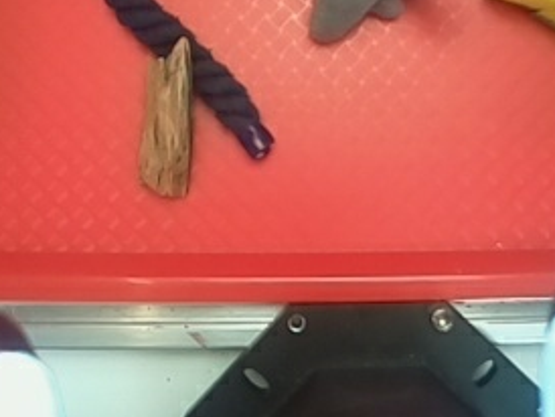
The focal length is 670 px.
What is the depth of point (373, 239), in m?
0.29
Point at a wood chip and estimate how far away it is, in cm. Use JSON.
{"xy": [167, 122], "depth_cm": 27.1}
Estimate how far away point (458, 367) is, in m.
0.27
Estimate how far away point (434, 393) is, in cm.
24.3
